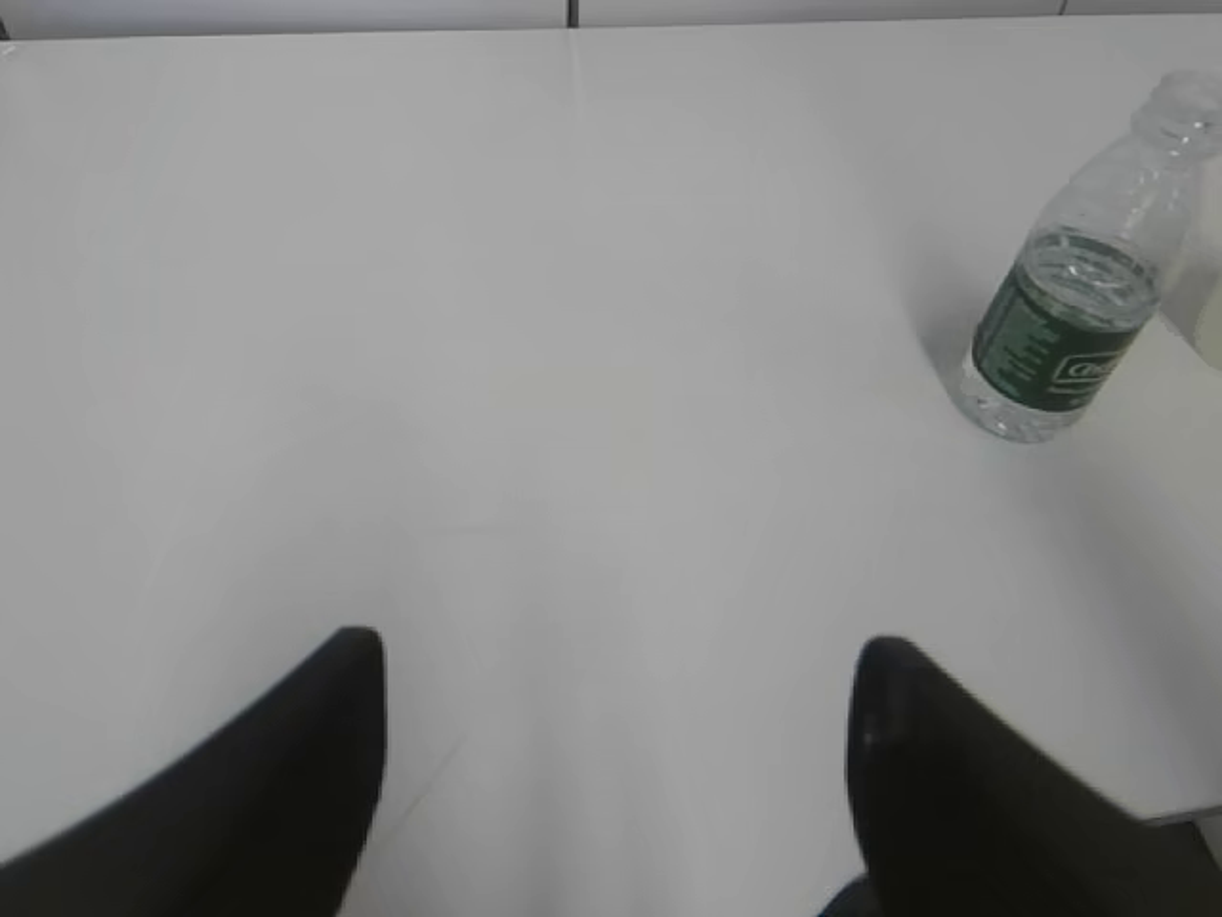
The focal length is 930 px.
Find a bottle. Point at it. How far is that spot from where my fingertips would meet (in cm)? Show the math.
Where the fingertips would meet: at (633, 685), depth ≈ 12.0 cm
Bottle: at (1072, 304), depth ≈ 34.6 cm
Forward = object depth - fingertip depth = 34.6 - 12.0 = 22.6 cm
Right of the fingertips ≈ 16.5 cm
Down from the fingertips ≈ -7.9 cm
Distance = √(forward² + right² + down²) = √(22.6² + 16.5² + (-7.9)²) = 29.1 cm
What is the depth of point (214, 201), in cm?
49.6
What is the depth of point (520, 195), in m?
0.511
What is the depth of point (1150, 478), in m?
0.400
